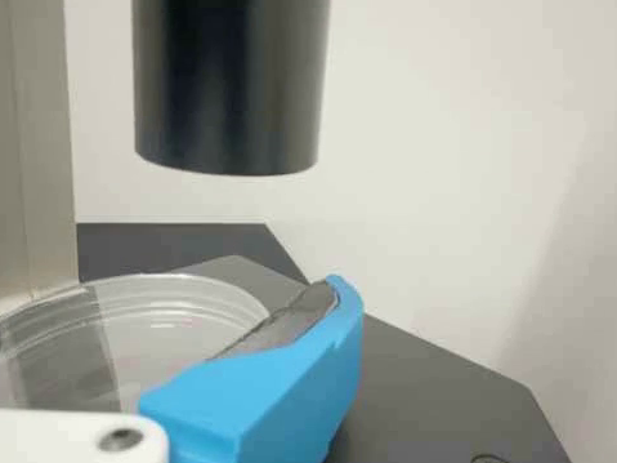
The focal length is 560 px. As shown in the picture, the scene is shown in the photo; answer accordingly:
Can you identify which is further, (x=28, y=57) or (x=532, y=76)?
(x=532, y=76)

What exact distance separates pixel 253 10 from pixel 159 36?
0.022m

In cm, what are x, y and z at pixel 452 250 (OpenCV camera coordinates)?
(17.1, 2.3, 66.0)

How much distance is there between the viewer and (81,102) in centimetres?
93.8

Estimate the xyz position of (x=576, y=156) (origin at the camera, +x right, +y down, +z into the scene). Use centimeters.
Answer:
(25.8, -7.2, 53.5)

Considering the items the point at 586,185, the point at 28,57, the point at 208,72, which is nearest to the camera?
the point at 208,72

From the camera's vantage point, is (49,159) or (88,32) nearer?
(49,159)

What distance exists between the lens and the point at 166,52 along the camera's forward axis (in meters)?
0.127

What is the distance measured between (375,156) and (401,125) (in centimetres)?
5.6

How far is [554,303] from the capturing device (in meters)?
0.582

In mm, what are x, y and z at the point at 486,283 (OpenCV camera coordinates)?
(204, 59, 638)

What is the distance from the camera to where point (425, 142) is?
0.656 meters

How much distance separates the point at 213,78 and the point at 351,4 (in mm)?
626

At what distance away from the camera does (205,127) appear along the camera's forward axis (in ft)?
0.421

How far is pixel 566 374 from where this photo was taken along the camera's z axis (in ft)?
1.931

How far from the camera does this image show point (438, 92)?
634 millimetres

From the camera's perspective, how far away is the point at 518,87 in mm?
565

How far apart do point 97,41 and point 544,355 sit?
0.797 m

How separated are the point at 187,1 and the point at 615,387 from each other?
579 millimetres

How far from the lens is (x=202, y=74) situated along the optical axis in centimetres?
12.5

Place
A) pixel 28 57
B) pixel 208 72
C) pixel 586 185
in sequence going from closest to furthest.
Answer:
pixel 208 72
pixel 28 57
pixel 586 185

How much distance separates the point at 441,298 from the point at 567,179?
21.3 centimetres

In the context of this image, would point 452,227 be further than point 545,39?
Yes
